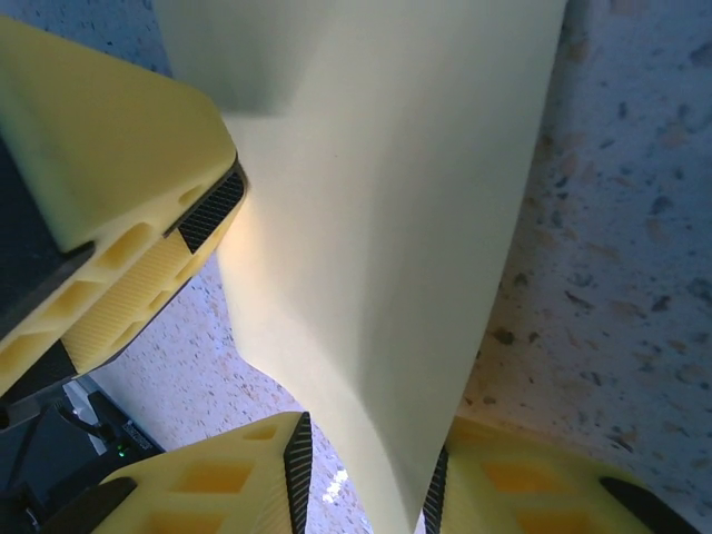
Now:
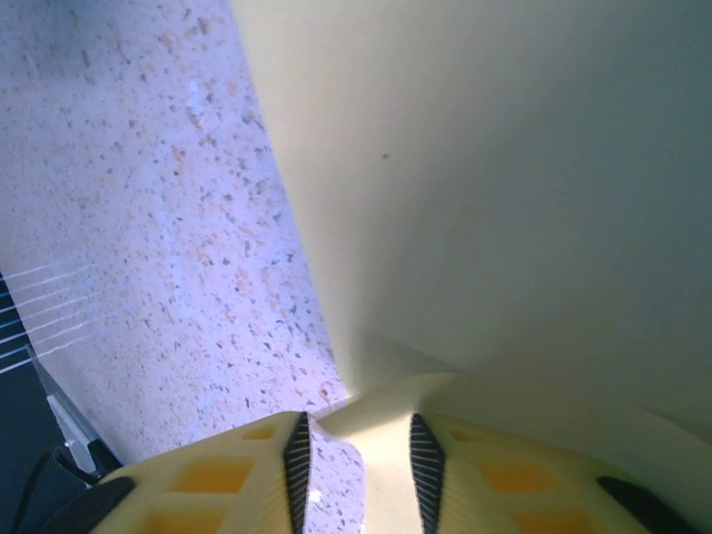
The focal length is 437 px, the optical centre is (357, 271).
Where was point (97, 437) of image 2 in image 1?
[97, 390]
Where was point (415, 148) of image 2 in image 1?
out of view
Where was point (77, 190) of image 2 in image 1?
hidden
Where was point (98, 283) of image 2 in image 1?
hidden
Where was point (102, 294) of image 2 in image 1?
hidden
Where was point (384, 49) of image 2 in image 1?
out of view
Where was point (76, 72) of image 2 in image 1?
out of view
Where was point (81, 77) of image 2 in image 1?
out of view
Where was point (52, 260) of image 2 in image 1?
hidden
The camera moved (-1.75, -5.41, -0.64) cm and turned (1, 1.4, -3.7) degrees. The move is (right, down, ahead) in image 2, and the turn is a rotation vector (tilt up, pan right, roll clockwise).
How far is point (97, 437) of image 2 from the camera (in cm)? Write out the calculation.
In image 1: (97, 390)
Lens distortion: small
Corrected for the turn = (97, 390) rotated by (-1, -1.4, 3.7) degrees = (73, 382)
Shift in y = 382 - 437 = -55 px
Pixels from centre = 382 - 271 = 111 px
Depth = (focal length · move down - pixels from centre · move ahead) / shift = (437 · (-5.41) - 111 · (-0.64)) / (-55) = (-2364.17 - (-71.04)) / (-55) = -2293.13 / (-55) = 41.7 cm
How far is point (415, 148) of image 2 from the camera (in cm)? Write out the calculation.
In image 1: out of view, so can't triangulate
Depth ≈ 6.9 cm
